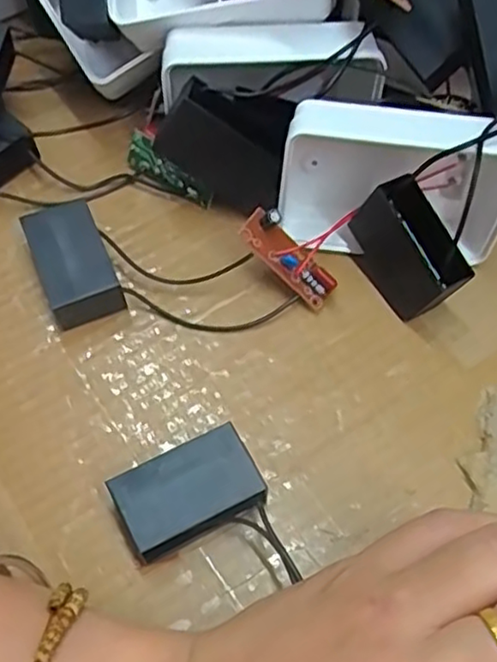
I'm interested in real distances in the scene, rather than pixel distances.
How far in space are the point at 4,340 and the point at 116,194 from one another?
0.277ft

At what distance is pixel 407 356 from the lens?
0.26 m

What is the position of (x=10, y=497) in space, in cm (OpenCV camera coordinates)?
(-8.6, 6.0, 23.0)

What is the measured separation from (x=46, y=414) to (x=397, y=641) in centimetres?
15.6

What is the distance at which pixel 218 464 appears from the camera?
0.22m

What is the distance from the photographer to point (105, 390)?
0.810 ft

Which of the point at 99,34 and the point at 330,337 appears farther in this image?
the point at 99,34

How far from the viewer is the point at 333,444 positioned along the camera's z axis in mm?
240

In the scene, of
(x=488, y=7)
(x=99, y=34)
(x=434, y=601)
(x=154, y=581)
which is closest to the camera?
(x=434, y=601)

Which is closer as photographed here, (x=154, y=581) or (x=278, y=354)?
(x=154, y=581)

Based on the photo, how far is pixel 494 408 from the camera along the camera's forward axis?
249 mm

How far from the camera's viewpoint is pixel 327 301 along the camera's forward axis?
0.27 m

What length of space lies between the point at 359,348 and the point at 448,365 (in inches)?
1.40

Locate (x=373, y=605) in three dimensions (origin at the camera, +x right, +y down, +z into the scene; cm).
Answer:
(2.9, 6.5, 14.8)

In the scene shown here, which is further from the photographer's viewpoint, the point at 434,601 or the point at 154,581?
the point at 154,581

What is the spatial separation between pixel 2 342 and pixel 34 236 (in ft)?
0.15

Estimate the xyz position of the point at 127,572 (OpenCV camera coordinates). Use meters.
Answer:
(-0.041, 0.082, 0.214)

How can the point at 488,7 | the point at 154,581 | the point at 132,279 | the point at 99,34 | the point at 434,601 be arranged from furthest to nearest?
the point at 99,34 → the point at 132,279 → the point at 488,7 → the point at 154,581 → the point at 434,601

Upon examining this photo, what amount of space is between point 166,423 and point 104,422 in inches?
0.92

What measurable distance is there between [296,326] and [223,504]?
0.09 metres

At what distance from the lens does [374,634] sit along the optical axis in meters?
0.14

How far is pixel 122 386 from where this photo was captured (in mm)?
248

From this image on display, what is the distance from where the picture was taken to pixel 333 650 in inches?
5.63
